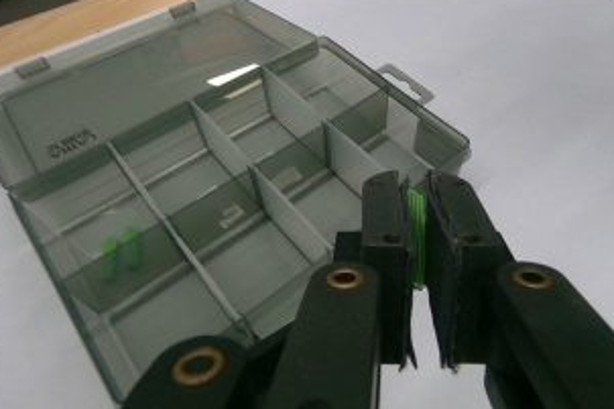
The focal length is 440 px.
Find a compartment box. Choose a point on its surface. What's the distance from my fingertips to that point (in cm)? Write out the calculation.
Where the fingertips would meet: at (406, 212), depth ≈ 11.4 cm
Compartment box: at (190, 139), depth ≈ 26.9 cm
Ahead = object depth - fingertip depth = 26.9 - 11.4 = 15.5 cm
Right of the fingertips ≈ -11.9 cm
Down from the fingertips ≈ -3.4 cm
Straight-line distance = √(ahead² + right² + down²) = √(15.5² + (-11.9)² + (-3.4)²) = 19.8 cm
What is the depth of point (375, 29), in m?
0.368
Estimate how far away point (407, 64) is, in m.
0.342
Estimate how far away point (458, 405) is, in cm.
19.6
